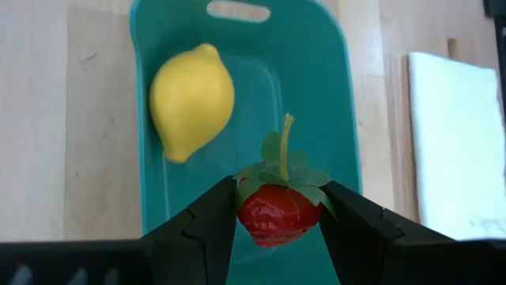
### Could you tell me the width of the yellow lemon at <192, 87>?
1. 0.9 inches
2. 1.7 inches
2

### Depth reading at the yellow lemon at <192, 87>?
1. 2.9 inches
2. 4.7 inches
2

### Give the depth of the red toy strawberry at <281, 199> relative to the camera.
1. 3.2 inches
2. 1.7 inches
1

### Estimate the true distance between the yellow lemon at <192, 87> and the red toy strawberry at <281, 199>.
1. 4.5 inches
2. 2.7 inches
2

